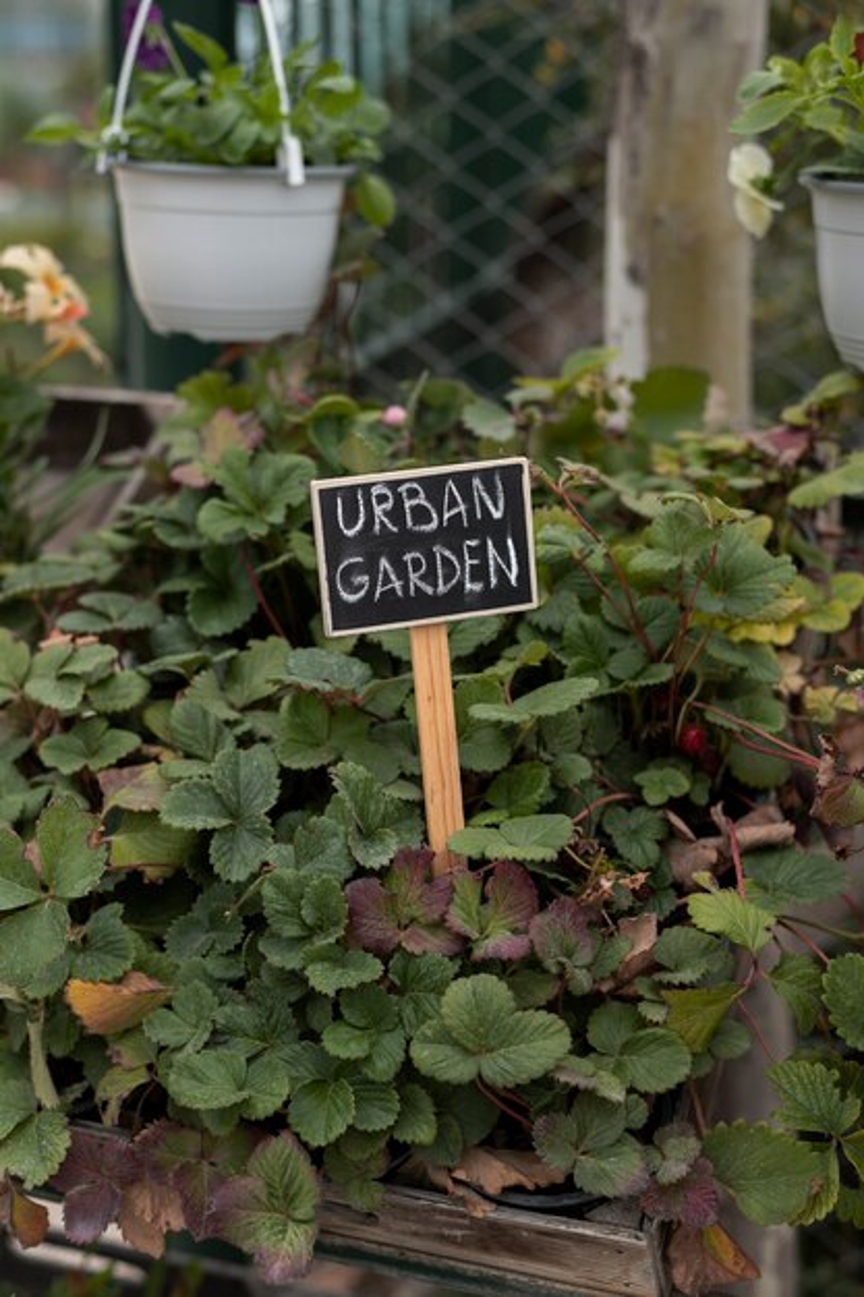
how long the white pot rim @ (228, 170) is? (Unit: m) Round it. 0.2
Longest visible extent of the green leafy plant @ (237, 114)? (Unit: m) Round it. 0.3
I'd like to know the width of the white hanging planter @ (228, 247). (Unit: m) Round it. 0.2
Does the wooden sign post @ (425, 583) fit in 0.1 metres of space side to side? no
